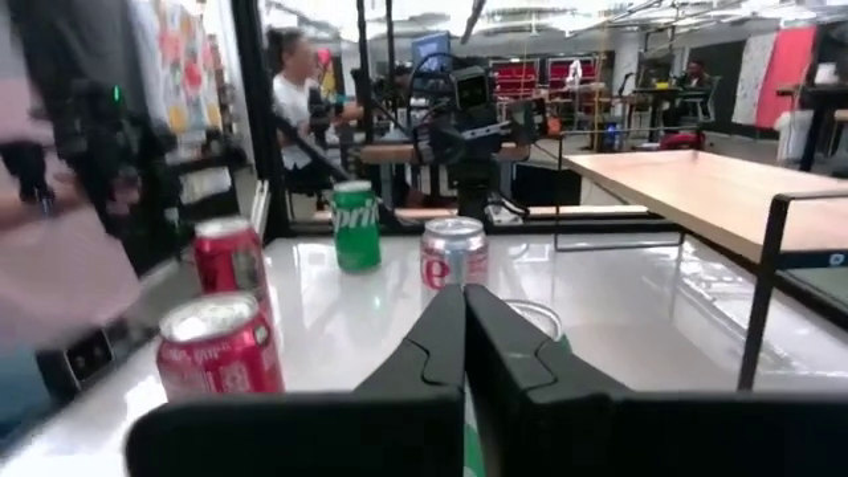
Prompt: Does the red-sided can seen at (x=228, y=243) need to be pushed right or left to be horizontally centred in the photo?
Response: right

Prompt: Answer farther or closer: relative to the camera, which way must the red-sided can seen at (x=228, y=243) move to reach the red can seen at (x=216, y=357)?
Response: closer

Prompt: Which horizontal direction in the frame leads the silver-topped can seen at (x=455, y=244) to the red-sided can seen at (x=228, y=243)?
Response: left

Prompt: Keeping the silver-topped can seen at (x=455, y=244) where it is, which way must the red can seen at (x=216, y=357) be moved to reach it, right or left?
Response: right

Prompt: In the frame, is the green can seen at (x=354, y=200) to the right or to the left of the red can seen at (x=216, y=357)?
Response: right

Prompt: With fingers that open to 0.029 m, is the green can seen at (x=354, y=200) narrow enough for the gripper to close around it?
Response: No

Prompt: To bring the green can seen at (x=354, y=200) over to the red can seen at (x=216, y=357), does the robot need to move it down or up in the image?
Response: down

